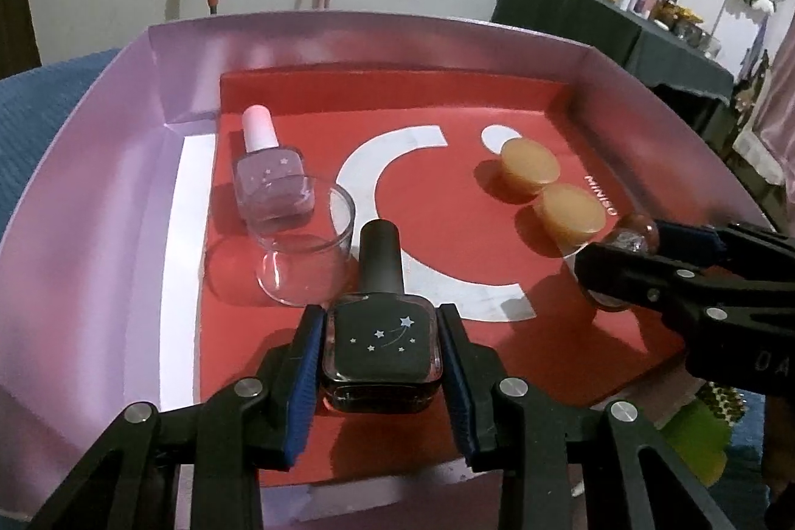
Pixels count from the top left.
Prompt: The dark polish bottle at (382, 349) width, in centimeters? Reply in plain English.
Response: It measures about 3.4 cm.

Prompt: Can you measure the dark polish bottle at (382, 349) to the purple-walled tray at (78, 209), in centimeters? Reply in plain English.
Response: Roughly 11.4 cm.

Prompt: how far away is the dark polish bottle at (382, 349) from the camera in this shot
[centimeters] Reply in plain English.
Response: I'd say 10.2 cm.

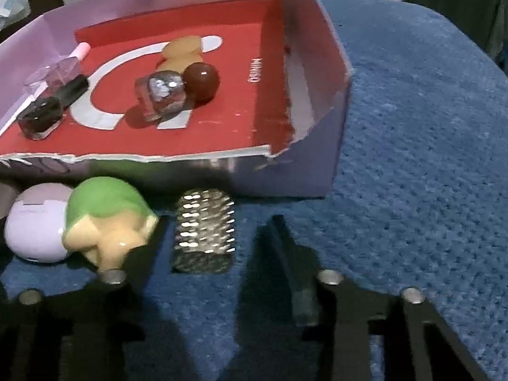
Prompt: The silver studded box at (205, 228) width, in centimeters? Reply in plain English.
Response: It measures about 2.4 cm.

Prompt: Can you measure the silver studded box at (205, 228) to the lilac-walled tray at (125, 160), in centimeters? Reply in plain English.
Response: Roughly 4.3 cm.

Prompt: how far away is the silver studded box at (205, 228) from the camera in this shot
[centimeters] Reply in plain English.
Response: I'd say 11.1 cm.

